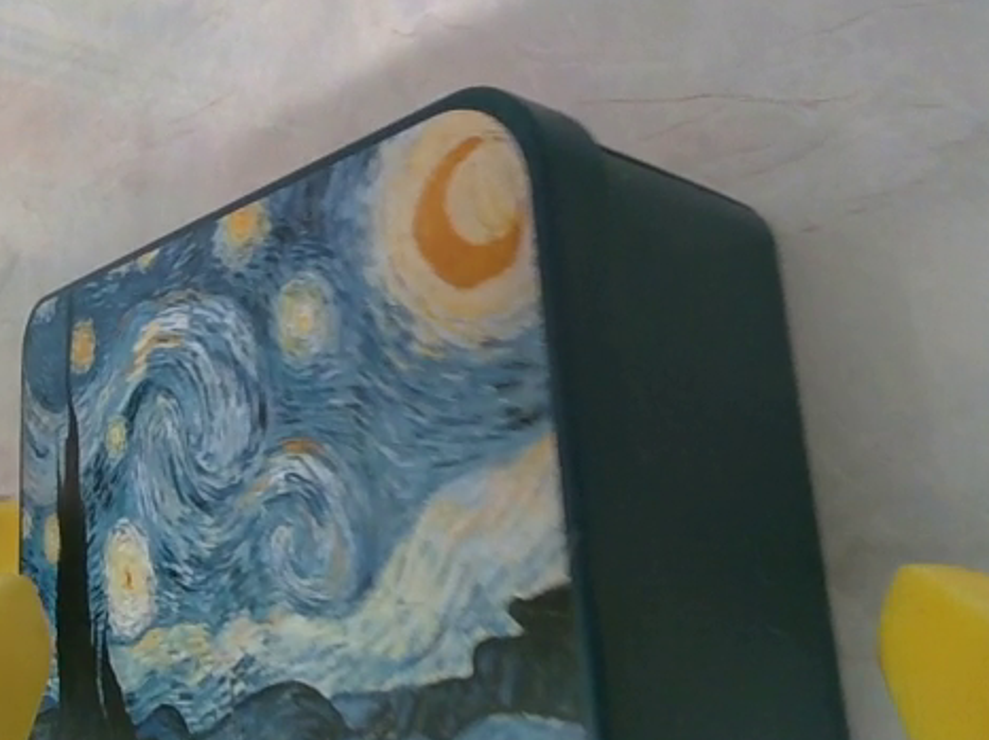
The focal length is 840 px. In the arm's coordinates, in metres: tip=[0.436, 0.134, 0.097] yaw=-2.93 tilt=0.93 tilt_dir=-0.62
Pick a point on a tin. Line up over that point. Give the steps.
Tin: at (414, 488)
Where the gripper would land: (515, 601)
Offset right in the picture: about -0.017 m
Offset up in the picture: about 0.013 m
Picture right, in the arm's axes = (cos(yaw), sin(yaw)) = (cos(-2.93), sin(-2.93)) = (-0.978, -0.210)
Picture up, in the arm's axes = (-sin(yaw), cos(yaw)) = (0.210, -0.978)
Move = offset right * picture right + offset up * picture up = -0.017 * (-0.978, -0.210) + 0.013 * (0.210, -0.978) = (0.019, -0.009) m
Goal = tip + move = (0.436, 0.134) + (0.019, -0.009) = (0.455, 0.125) m
Length of the move = sqrt(0.019^2 + (-0.009)^2) = 0.021 m
Lined up to begin with (within 0.02 m)? 0.021 >= 0.02, so no
